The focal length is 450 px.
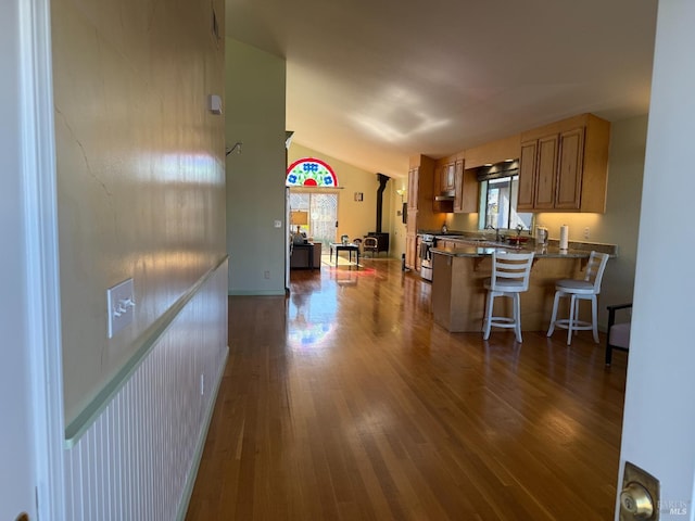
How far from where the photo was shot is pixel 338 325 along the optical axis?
5.30m

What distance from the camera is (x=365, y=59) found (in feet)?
17.2

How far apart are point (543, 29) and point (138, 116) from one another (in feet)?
10.9

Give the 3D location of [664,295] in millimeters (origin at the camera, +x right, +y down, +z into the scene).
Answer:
(394, 44, 556)

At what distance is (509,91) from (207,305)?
399 cm

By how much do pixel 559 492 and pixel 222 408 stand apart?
205cm

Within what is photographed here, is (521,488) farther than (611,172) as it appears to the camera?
No

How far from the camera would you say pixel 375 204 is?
13.9 m

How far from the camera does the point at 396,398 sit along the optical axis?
3215 mm

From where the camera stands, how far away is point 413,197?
32.4ft

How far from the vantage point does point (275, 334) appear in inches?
191

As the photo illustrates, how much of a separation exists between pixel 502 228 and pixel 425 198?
2.35 meters

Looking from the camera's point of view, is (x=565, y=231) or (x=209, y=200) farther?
(x=565, y=231)

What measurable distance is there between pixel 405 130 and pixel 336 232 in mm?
6419

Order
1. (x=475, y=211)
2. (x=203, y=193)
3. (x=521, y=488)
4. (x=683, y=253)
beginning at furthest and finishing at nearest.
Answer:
(x=475, y=211) > (x=203, y=193) > (x=521, y=488) > (x=683, y=253)

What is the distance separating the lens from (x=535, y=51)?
3.82 meters

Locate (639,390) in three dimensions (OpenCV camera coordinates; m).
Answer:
(0.39, 0.17, 0.60)

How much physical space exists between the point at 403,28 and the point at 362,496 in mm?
3897

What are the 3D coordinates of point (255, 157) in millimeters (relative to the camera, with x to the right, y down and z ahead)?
(-1445, -1617, 7031)

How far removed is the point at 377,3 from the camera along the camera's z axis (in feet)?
12.8

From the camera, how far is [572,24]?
10.7 feet

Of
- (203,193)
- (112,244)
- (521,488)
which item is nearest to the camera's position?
(112,244)

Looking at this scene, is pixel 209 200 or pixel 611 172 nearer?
pixel 209 200
